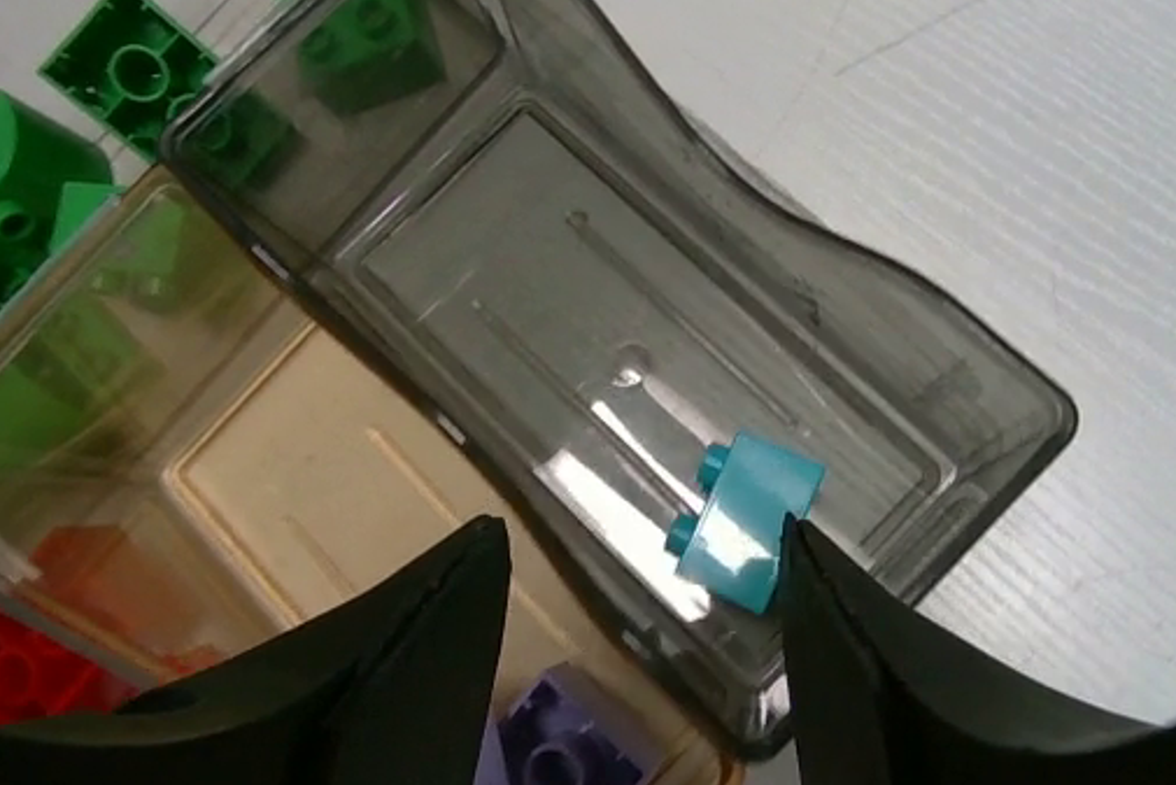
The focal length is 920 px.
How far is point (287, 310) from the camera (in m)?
0.235
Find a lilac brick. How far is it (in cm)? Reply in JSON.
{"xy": [578, 758], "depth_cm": 18.8}
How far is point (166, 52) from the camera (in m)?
0.224
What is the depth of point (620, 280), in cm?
22.7
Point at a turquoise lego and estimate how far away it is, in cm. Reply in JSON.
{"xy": [755, 483], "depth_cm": 18.1}
